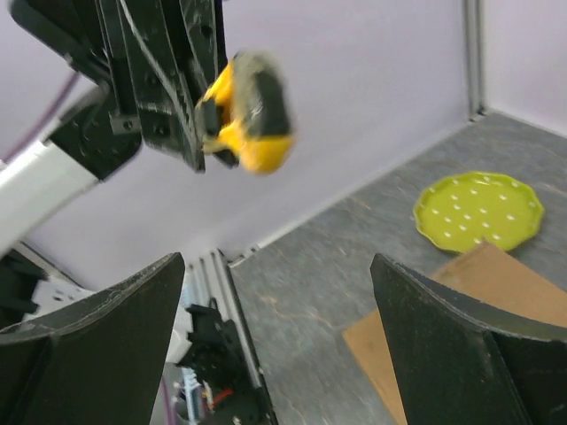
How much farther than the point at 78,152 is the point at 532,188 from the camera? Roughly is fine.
32 centimetres
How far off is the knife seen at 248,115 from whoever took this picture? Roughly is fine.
9 centimetres
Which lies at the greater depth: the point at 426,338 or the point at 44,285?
the point at 44,285
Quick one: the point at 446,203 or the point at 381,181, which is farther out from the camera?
the point at 381,181
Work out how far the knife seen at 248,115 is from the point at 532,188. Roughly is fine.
69 centimetres
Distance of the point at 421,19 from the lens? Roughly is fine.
70 centimetres
